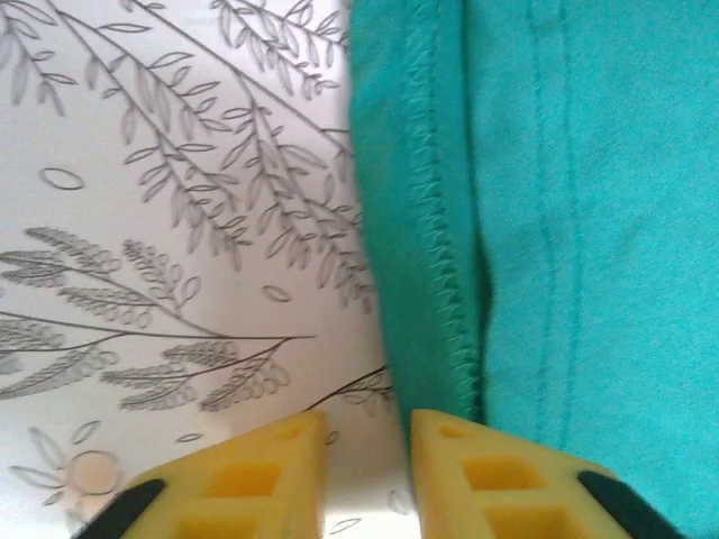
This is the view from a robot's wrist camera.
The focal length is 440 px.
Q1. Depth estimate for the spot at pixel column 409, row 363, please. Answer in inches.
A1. It's roughly 3.6 inches from the lens.

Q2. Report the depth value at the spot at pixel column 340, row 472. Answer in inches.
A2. About 3.8 inches.

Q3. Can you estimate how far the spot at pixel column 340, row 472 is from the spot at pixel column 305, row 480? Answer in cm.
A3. It's about 3.3 centimeters.

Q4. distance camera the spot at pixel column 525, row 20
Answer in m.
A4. Around 0.083 meters.

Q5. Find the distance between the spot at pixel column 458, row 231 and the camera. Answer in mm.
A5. 85 millimeters, roughly.

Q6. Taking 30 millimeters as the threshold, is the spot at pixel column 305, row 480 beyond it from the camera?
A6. yes

